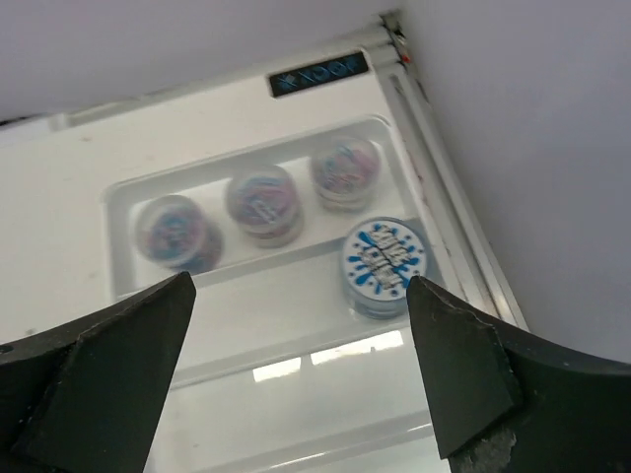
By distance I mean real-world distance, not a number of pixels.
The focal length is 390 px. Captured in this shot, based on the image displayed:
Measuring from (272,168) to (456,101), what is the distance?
0.195m

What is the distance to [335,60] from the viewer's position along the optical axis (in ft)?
1.406

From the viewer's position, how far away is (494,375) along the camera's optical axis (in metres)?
0.079

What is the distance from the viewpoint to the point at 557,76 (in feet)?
0.785

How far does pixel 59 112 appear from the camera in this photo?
453 mm

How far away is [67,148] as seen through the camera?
0.419 metres

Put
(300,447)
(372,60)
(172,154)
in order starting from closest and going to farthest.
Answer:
(300,447), (172,154), (372,60)

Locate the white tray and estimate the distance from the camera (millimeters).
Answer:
[113,245], 339 millimeters

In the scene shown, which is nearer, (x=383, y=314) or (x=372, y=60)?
(x=383, y=314)

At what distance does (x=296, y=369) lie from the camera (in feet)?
1.048

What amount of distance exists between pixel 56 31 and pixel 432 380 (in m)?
0.454

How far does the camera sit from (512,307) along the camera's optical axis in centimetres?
35.4

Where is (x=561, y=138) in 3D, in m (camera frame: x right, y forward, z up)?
(0.161, 0.251, 0.068)

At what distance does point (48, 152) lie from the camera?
0.419 metres

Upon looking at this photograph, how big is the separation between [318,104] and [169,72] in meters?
0.184

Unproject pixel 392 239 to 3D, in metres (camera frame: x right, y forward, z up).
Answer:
(0.055, 0.275, 0.002)

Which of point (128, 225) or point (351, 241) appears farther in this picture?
point (128, 225)

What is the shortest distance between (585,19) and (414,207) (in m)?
0.160
